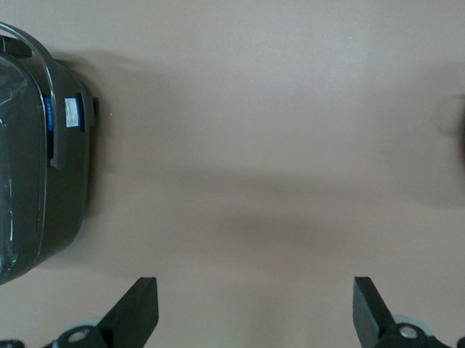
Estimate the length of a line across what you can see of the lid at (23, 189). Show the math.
Real span: about 29.6 cm
Edges: (23, 68), (23, 272)
Span in the image = 272 - 68 = 204 px
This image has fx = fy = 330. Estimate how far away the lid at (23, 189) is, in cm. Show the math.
Distance = focal length * real span / span in the image = 330 * 29.6 / 204 = 47.9 cm
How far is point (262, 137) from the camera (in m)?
0.59
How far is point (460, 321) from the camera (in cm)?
61.9
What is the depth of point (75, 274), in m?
0.65
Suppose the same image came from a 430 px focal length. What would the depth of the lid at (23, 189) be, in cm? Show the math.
Distance = focal length * real span / span in the image = 430 * 29.6 / 204 = 62.4 cm
